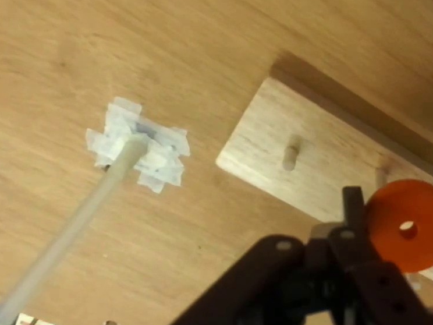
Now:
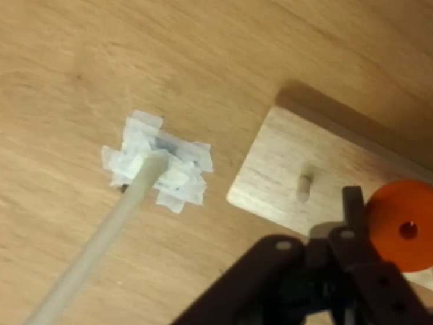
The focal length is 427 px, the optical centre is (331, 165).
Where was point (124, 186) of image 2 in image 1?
[107, 167]
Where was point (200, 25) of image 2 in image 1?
[174, 19]
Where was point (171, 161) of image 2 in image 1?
[151, 144]
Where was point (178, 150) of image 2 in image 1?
[157, 135]
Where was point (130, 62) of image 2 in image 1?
[110, 52]
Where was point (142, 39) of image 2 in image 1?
[121, 31]
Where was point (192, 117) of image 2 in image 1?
[169, 104]
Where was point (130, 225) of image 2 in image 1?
[114, 202]
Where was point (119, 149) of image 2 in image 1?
[101, 132]
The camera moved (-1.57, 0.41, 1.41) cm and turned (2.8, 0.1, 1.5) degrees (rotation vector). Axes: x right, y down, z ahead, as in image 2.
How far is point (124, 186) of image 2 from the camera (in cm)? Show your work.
Match in image 1: (107, 167)
Lens distortion: small
Corrected for the turn = (107, 167) rotated by (-2.8, -0.1, -1.5) degrees = (106, 194)
Shift in x = 106 - 124 = -18 px
Pixels from centre = 106 - 331 = -225 px
Depth = (focal length × move right - pixels from centre × move ahead) / shift = (427 × (-1.57) - (-225) × 1.41) / (-18) = (-670.39 - (-317.25)) / (-18) = -353.14 / (-18) = 19.6 cm
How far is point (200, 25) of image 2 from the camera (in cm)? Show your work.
Match in image 1: (174, 19)
Lens distortion: small
Corrected for the turn = (174, 19) rotated by (-2.8, -0.1, -1.5) degrees = (172, 46)
Shift in x = 172 - 200 = -28 px
Pixels from centre = 172 - 331 = -159 px
Depth = (focal length × move right - pixels from centre × move ahead) / shift = (427 × (-1.57) - (-159) × 1.41) / (-28) = (-670.39 - (-224.19)) / (-28) = -446.2 / (-28) = 15.9 cm
